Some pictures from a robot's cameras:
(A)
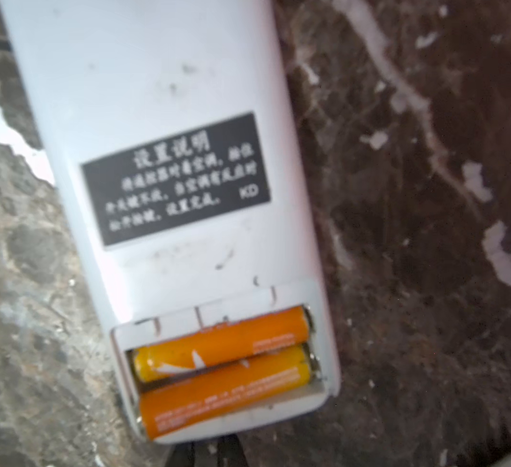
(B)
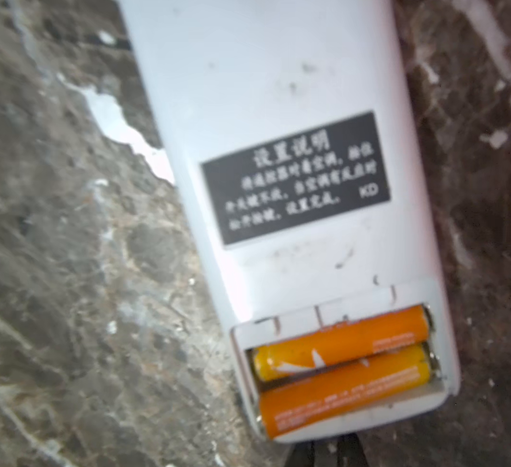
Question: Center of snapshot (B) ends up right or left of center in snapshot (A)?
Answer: left

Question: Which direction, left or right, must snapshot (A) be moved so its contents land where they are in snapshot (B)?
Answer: right

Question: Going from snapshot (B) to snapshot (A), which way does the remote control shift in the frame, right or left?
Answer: left

